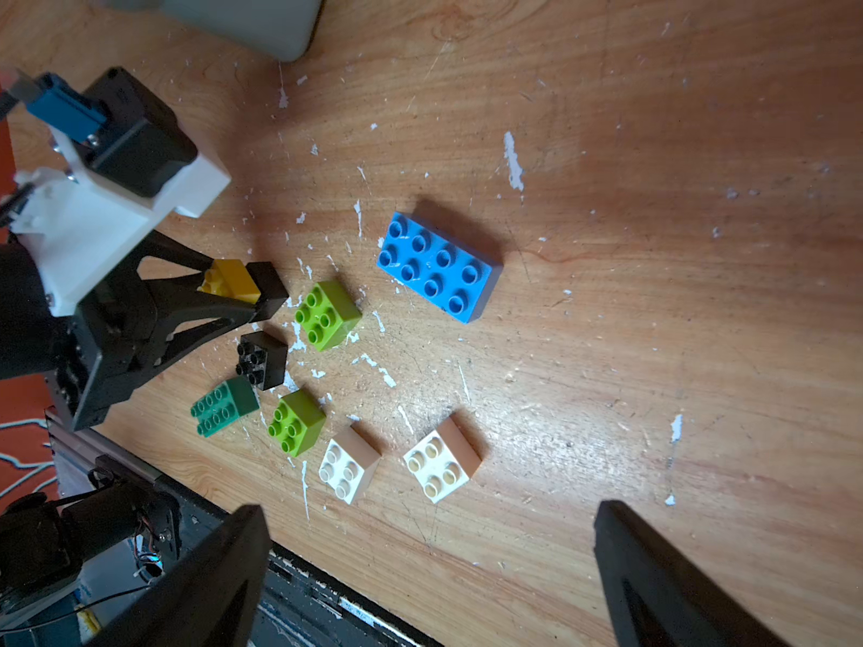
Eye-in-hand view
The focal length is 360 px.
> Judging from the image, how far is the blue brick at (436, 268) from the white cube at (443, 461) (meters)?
Roughly 0.102 metres.
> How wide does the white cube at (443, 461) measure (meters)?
Roughly 0.036 metres.
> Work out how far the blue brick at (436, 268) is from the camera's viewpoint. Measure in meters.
Roughly 0.191 metres.
